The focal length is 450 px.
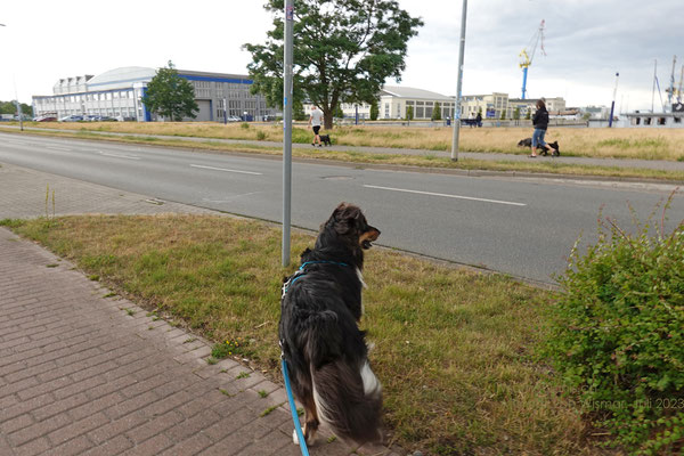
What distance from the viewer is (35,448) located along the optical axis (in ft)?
8.16

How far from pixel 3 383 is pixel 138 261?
2.43m

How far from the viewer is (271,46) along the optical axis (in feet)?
119

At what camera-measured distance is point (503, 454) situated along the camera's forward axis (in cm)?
242

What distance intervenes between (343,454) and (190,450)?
86 centimetres

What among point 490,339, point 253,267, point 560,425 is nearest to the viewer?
point 560,425

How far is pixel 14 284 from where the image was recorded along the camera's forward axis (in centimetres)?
489

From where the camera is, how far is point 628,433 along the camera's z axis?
2125 millimetres

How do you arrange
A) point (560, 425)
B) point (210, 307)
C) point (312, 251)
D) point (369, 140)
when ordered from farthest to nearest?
1. point (369, 140)
2. point (210, 307)
3. point (312, 251)
4. point (560, 425)

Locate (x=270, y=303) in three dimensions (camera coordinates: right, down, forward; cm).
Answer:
(-69, 73, 432)

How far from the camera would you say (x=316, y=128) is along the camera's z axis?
77.7 feet

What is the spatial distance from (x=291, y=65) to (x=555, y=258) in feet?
13.6

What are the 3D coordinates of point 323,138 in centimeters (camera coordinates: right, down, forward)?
(-103, -488, 2436)

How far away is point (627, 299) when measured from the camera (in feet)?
7.29

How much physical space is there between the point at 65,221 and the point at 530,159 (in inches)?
616

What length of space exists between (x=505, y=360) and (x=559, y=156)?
17.2 m

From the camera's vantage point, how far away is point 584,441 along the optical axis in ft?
8.00

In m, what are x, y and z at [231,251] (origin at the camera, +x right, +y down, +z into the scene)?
(-1.46, 0.31, 5.92)

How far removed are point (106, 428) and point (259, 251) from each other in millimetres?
3401

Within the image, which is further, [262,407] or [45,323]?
[45,323]

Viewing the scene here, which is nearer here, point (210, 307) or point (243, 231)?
point (210, 307)

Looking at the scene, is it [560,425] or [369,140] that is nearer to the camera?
[560,425]

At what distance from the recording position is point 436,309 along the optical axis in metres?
4.12
